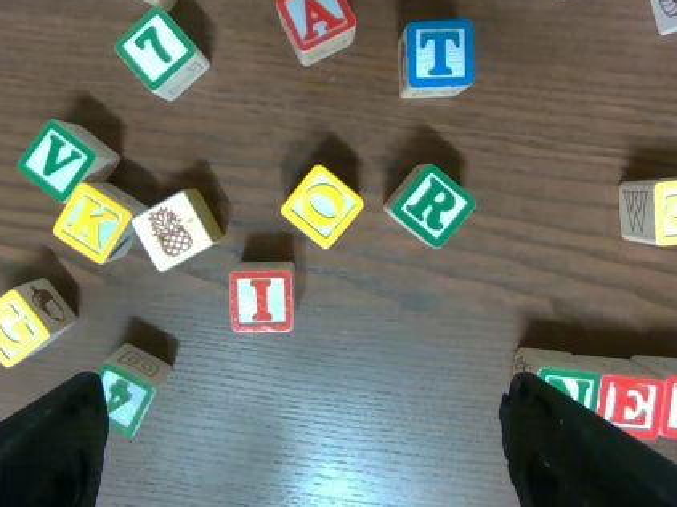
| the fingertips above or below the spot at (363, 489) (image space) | Above. |
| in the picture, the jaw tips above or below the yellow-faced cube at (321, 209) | Below. |
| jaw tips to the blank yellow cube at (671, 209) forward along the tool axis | 14.6 centimeters. |
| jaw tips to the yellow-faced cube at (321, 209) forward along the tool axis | 15.2 centimeters. |
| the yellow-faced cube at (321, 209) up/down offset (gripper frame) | Down by 3.2 centimeters. |
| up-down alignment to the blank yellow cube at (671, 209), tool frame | Down by 2.9 centimeters. |
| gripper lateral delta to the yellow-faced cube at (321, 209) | Right by 1.1 centimeters. |
